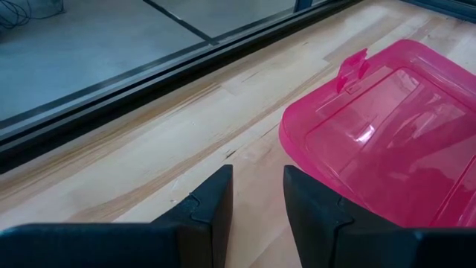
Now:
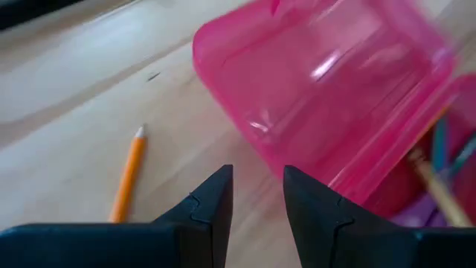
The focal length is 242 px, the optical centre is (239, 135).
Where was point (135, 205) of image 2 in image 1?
out of view
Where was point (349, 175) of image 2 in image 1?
hidden
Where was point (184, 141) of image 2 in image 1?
[268, 214]
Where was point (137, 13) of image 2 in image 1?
[212, 101]
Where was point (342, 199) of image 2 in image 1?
on the gripper
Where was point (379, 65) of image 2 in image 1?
[445, 127]
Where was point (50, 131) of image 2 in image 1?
[147, 208]
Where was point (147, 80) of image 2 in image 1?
[227, 157]
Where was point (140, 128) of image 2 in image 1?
hidden
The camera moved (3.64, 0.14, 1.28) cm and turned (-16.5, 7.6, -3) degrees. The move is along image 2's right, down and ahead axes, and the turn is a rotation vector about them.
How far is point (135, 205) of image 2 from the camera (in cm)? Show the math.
Same point in image 1: out of view, so can't triangulate
Depth ≈ 15.6 cm
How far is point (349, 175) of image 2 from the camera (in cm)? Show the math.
Same point in image 1: hidden, so can't triangulate
Depth ≈ 19.4 cm
